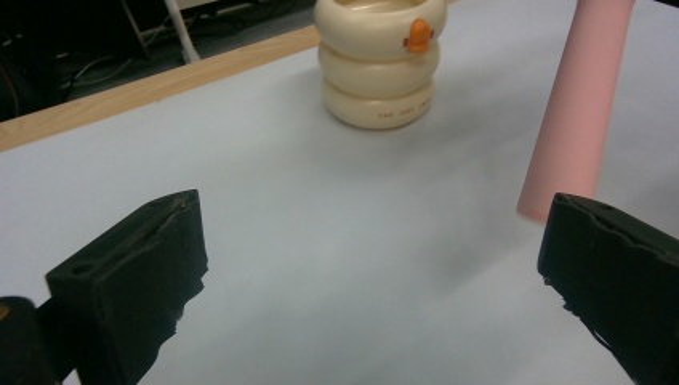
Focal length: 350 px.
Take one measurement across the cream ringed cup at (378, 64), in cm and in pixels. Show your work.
Real size ≈ 9.4 cm
Opposite edges: (321, 64), (437, 64)
Size in the image = 437 - 321 = 116 px
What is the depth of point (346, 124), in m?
0.31
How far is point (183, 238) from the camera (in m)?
0.08
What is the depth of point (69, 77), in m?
1.58
